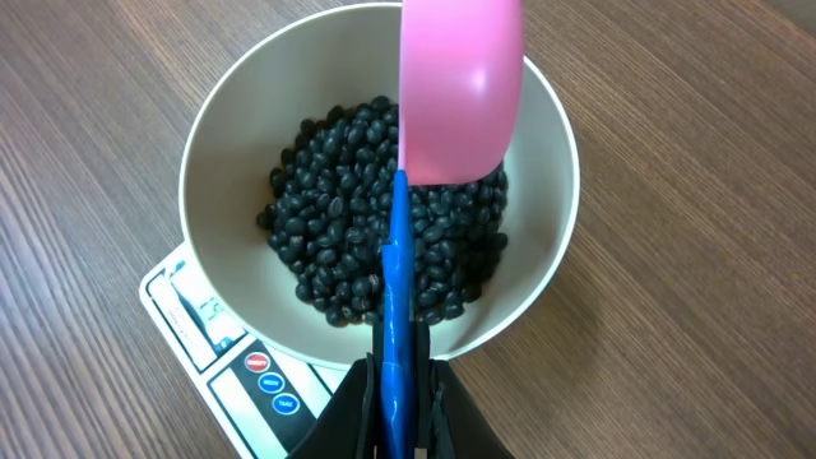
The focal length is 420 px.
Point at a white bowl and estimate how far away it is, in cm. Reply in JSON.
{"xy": [324, 64], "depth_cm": 21.7}
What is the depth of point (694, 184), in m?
0.270
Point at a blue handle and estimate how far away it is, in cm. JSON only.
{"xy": [398, 395], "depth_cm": 7.8}
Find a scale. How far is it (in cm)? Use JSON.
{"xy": [264, 390], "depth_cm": 23.0}
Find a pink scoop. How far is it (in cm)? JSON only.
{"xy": [463, 33], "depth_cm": 10.4}
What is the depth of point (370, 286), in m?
0.206
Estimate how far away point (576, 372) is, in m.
0.242
